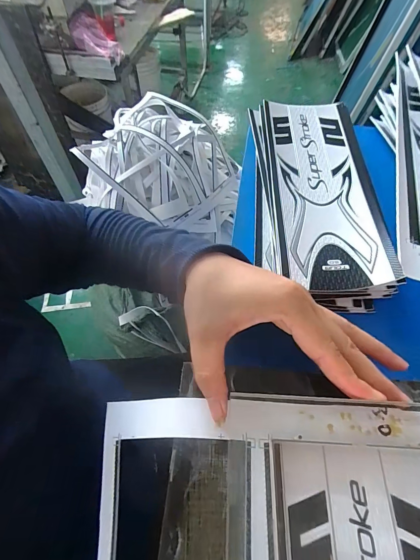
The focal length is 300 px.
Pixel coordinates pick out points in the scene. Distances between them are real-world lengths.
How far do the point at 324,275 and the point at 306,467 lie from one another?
0.143 m

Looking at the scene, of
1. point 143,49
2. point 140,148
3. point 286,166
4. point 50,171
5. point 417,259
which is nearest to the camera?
point 417,259

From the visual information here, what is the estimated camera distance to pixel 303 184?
0.313m

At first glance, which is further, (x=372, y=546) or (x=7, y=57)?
(x=7, y=57)

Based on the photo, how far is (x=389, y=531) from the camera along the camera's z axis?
0.544ft

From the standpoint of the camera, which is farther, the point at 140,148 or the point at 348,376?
the point at 140,148

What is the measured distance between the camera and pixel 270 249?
0.956 feet

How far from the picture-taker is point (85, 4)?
1301 mm

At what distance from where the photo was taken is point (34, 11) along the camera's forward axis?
3.892ft

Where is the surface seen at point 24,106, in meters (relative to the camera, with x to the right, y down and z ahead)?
(-0.466, -0.436, 0.762)

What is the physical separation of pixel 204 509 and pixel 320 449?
7.8cm

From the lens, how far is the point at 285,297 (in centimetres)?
19.7

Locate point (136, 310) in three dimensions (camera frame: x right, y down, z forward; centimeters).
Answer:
(-16.9, 7.1, 70.4)

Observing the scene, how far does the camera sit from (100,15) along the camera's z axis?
1380 mm

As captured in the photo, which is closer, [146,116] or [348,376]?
[348,376]

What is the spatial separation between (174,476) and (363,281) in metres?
0.198

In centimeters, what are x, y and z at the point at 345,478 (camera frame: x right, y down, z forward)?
(8.0, 11.7, 17.8)

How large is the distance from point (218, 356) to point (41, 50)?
1691 mm

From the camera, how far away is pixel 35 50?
127.4cm

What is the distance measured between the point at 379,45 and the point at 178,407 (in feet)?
7.222

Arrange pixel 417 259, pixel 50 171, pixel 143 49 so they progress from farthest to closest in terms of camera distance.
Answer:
pixel 143 49
pixel 50 171
pixel 417 259

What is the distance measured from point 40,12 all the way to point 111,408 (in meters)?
1.608

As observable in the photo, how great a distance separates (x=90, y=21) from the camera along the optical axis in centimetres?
131.6
